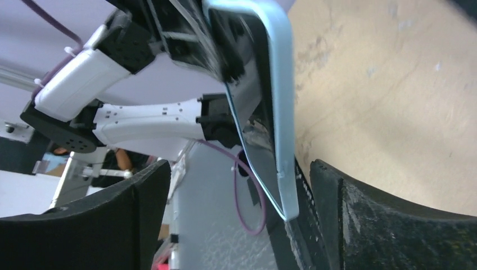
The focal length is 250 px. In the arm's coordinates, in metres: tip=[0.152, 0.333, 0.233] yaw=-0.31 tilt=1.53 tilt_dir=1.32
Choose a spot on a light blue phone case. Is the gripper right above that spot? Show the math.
Light blue phone case: at (283, 115)
Going straight down, the gripper lands at: (418, 219)
Offset right in the image ≈ 0.044 m (measured parallel to the ground, though from here the point appears left of the landing spot)
Offset up in the image ≈ 0.008 m
Image right, in the arm's axes = (cos(yaw), sin(yaw)) = (cos(-0.31), sin(-0.31)) = (0.952, -0.305)
Image up, in the arm's axes = (-sin(yaw), cos(yaw)) = (0.305, 0.952)
Move = offset right × image right + offset up × image up = 0.044 × (0.952, -0.305) + 0.008 × (0.305, 0.952) = (0.044, -0.006) m
Target = tip + move = (0.152, 0.333) + (0.044, -0.006) = (0.196, 0.327) m
Distance to move = √(0.044² + (-0.006)²) = 0.044 m
Lined up (within 0.02 m)? 0.044 ≥ 0.02, so no
